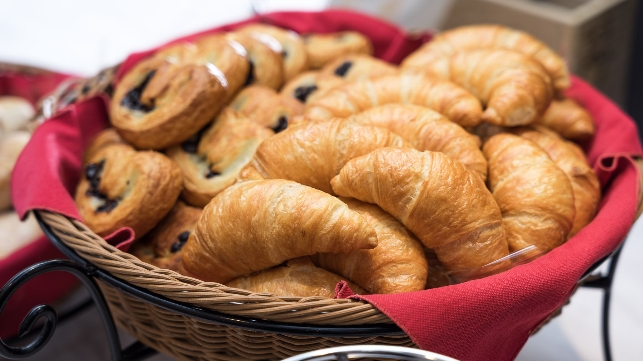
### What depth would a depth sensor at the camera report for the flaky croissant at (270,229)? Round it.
~14 inches

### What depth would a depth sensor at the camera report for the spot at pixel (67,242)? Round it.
~15 inches

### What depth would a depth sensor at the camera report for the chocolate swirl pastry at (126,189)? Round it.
~17 inches

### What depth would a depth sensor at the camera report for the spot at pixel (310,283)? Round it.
~15 inches

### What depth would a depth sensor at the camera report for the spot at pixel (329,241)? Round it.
~14 inches

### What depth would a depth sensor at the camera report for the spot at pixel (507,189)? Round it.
~16 inches

